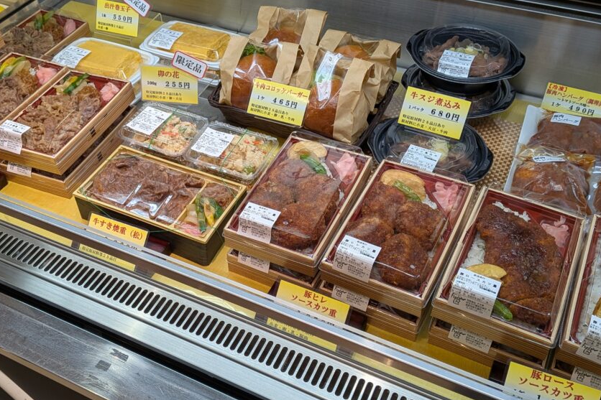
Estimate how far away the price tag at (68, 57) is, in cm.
114.4
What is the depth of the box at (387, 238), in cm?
86.5
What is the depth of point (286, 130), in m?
1.06
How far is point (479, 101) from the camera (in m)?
1.09
